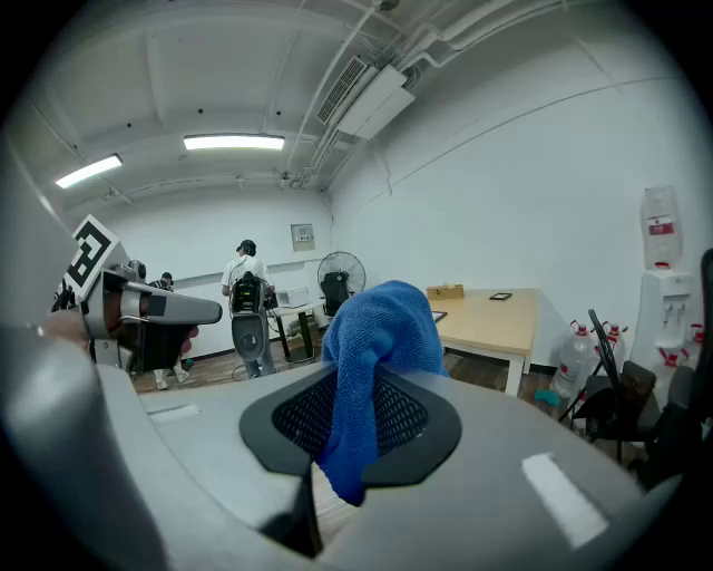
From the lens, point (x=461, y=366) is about 145 cm away.
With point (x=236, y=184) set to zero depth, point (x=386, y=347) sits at -255 cm.
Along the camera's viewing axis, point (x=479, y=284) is 138 cm out.
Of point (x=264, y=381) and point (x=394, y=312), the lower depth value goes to point (x=264, y=381).
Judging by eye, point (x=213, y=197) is 242 cm from the camera.
